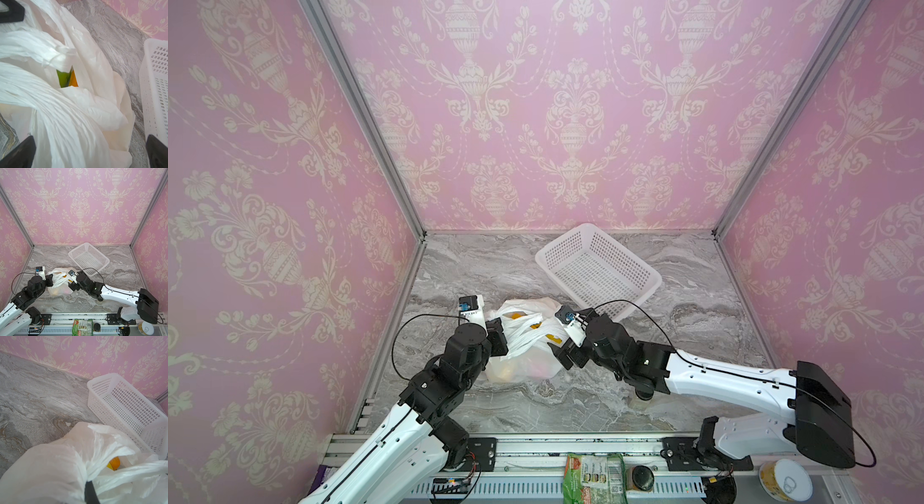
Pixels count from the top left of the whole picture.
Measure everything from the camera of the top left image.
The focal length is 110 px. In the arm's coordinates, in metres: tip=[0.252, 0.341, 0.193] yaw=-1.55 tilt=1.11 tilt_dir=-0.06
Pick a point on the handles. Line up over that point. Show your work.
Handles: pixel (11, 81)
Going straight down, the gripper lands at: (74, 156)
Error right in the image ≈ -0.083 m
Error up in the image ≈ 0.053 m
Image right, in the arm's axes = (cos(yaw), sin(yaw)) = (cos(-1.55), sin(-1.55)) = (0.021, -1.000)
Image up, in the arm's axes = (-sin(yaw), cos(yaw)) = (1.000, 0.021)
Move = error right * image right + error up * image up = -0.083 * (0.021, -1.000) + 0.053 * (1.000, 0.021) = (0.051, 0.084) m
New position = tip + move = (0.252, 0.341) + (0.051, 0.084) = (0.303, 0.425) m
Length of the move = sqrt(0.051^2 + 0.084^2) = 0.098 m
Lined up before moving (within 0.02 m)? 0.098 >= 0.02, so no
